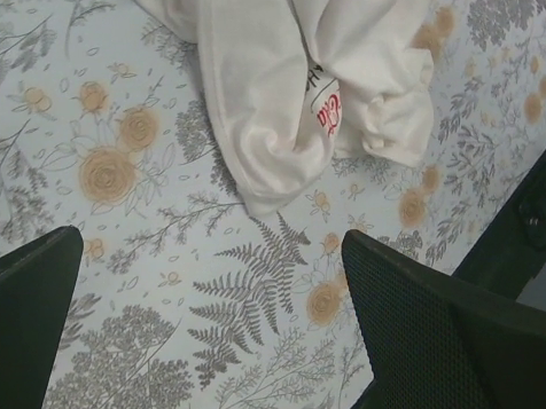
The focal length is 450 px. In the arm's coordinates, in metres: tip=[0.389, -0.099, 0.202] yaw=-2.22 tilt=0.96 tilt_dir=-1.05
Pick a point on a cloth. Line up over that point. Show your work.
Cloth: at (302, 2)
Where the gripper would land: (80, 204)
Error right in the image ≈ 0.147 m
Error up in the image ≈ 0.147 m
Image right, in the arm's axes = (cos(yaw), sin(yaw)) = (cos(-2.22), sin(-2.22)) = (-0.605, -0.797)
Image up, in the arm's axes = (-sin(yaw), cos(yaw)) = (0.797, -0.605)
Move = error right × image right + error up × image up = 0.147 × (-0.605, -0.797) + 0.147 × (0.797, -0.605) = (0.028, -0.206) m
Target = tip + move = (0.389, -0.099) + (0.028, -0.206) = (0.417, -0.305) m
Length of the move = √(0.028² + (-0.206)²) = 0.208 m
Lined up to begin with (within 0.02 m)? 0.208 ≥ 0.02, so no
